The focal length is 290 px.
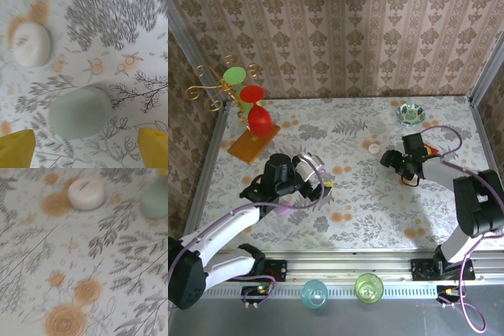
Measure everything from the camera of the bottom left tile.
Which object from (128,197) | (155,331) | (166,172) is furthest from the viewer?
(128,197)

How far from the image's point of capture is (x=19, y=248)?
1.161ft

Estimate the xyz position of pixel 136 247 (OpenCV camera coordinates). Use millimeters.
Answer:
(60, -5, 329)

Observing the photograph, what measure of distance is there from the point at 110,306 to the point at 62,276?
6.6 centimetres

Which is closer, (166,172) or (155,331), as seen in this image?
(155,331)

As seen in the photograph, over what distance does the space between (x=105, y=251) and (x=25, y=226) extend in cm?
11.2

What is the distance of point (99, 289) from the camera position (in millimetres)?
301

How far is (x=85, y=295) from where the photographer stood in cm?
30.0

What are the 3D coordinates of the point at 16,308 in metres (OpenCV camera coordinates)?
(-0.070, 0.059, 0.302)

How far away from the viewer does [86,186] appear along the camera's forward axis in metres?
0.375

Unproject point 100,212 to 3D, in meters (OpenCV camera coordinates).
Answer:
(0.022, -0.050, 0.372)

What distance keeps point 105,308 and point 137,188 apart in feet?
0.596

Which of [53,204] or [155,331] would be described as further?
[53,204]

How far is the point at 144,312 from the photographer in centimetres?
27.7

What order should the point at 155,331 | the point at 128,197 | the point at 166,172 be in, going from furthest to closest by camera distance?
the point at 128,197 → the point at 166,172 → the point at 155,331

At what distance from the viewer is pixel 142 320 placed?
27.3 cm

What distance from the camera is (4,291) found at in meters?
0.318

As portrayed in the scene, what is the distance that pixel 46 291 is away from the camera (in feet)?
1.015

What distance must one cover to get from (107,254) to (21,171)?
211 millimetres

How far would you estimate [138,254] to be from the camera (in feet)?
1.058

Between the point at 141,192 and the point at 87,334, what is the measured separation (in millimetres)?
181

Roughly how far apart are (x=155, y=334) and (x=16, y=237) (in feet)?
0.674
